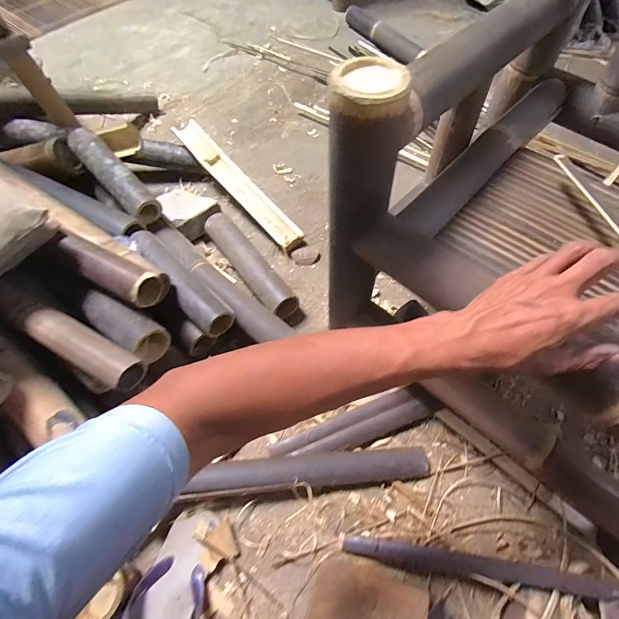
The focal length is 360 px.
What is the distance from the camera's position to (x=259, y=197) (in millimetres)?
901

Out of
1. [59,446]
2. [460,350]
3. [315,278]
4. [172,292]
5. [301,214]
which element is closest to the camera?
[59,446]

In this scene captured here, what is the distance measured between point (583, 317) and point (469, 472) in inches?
16.81

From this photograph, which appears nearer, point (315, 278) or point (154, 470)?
point (154, 470)

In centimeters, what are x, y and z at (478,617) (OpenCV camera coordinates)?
(24.5, 44.4, 49.1)

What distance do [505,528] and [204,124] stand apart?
1218 mm

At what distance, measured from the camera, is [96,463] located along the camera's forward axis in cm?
20.1

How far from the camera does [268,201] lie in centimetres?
89.9

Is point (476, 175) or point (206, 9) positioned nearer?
point (476, 175)

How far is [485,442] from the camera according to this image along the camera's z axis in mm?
607

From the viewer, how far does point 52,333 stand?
522 millimetres

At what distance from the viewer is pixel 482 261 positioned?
420 mm

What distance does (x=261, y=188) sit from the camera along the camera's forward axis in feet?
3.141

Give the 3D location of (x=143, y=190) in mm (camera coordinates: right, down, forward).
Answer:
(-359, -259, 807)

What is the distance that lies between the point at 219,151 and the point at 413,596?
983 millimetres

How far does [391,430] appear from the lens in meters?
0.633

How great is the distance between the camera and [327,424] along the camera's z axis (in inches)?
24.93

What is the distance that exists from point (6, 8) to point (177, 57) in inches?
23.63

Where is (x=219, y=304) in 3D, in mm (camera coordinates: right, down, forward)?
(-162, -9, 660)

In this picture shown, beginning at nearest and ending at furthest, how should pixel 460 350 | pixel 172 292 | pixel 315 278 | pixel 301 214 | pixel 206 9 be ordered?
pixel 460 350 → pixel 172 292 → pixel 315 278 → pixel 301 214 → pixel 206 9

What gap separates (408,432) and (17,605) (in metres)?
0.582

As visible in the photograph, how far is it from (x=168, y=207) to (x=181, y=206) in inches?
1.24

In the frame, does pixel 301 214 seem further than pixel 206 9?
No
